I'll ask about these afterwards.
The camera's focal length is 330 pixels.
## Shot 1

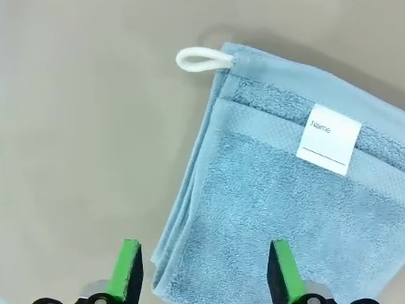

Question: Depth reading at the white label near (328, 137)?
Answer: Around 0.18 metres.

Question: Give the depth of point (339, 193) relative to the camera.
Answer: Around 0.19 metres.

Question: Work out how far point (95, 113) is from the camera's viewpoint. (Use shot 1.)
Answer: Around 0.22 metres.

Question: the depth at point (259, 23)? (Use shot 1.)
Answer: Around 0.18 metres.

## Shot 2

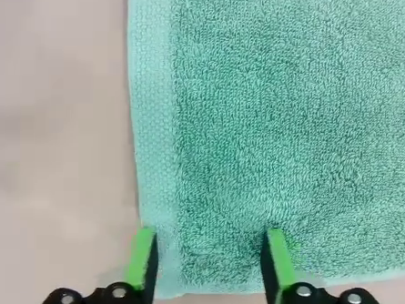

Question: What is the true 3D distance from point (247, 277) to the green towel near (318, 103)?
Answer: Around 0.09 metres.

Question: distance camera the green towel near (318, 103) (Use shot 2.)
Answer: Around 0.14 metres.

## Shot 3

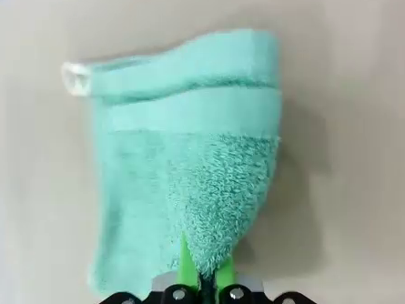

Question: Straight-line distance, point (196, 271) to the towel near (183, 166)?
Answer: Around 0.05 metres.

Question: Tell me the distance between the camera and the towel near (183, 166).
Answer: Around 0.16 metres.

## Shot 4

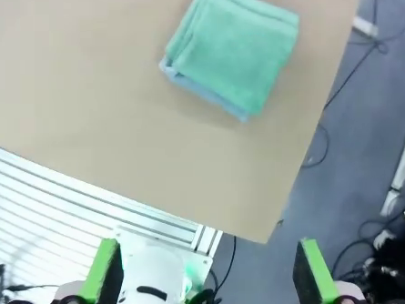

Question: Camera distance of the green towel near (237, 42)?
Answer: Around 0.52 metres.

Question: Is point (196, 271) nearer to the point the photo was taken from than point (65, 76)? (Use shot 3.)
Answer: Yes.

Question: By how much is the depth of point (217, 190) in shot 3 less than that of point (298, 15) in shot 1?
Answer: 0.02 metres.

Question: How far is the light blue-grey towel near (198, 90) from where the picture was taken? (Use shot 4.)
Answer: Around 0.54 metres.

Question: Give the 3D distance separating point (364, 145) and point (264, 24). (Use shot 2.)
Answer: Around 0.07 metres.

